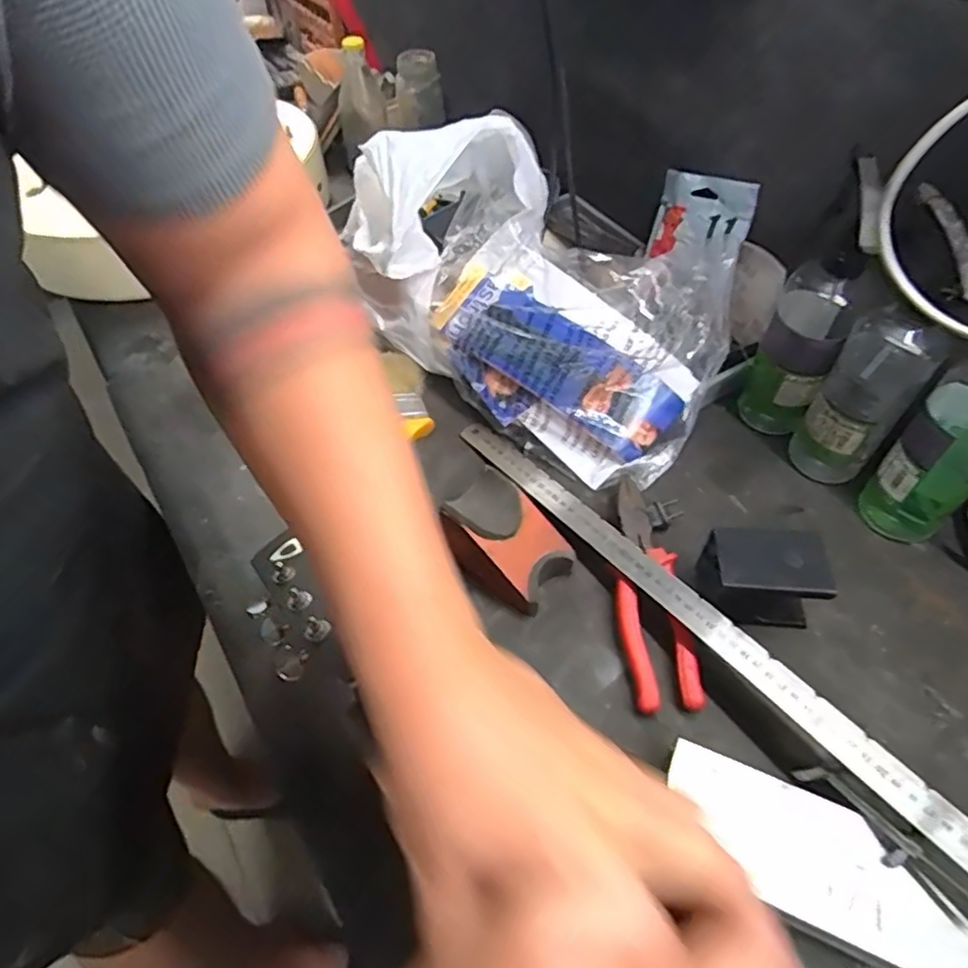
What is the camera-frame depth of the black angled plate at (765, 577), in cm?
48.6
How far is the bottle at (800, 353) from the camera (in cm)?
56.4
